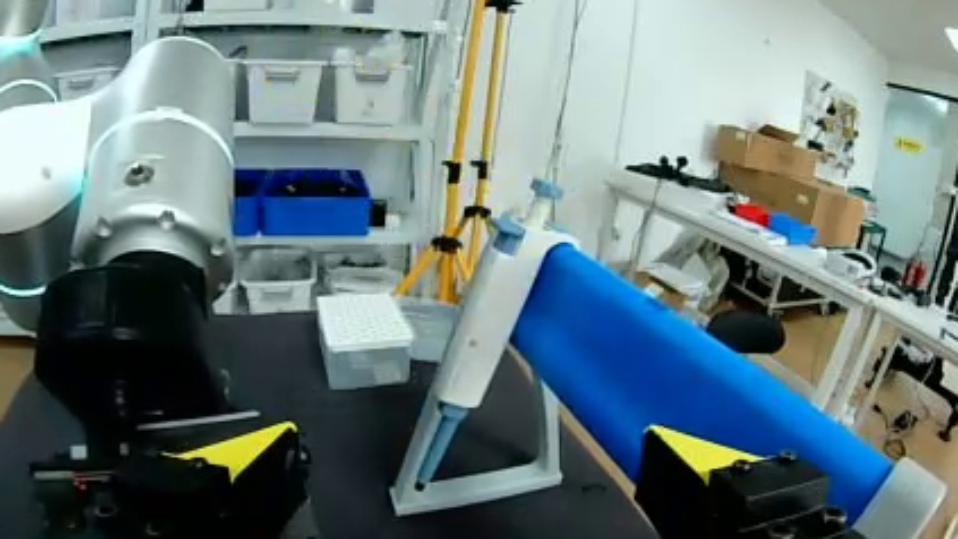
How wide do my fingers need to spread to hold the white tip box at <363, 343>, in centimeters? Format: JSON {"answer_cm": 11.1}
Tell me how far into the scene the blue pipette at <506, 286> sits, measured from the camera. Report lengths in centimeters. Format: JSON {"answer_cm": 26.7}
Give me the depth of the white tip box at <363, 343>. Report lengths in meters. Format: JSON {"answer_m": 0.541}
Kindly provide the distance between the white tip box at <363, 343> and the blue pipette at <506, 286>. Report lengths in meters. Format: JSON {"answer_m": 0.320}
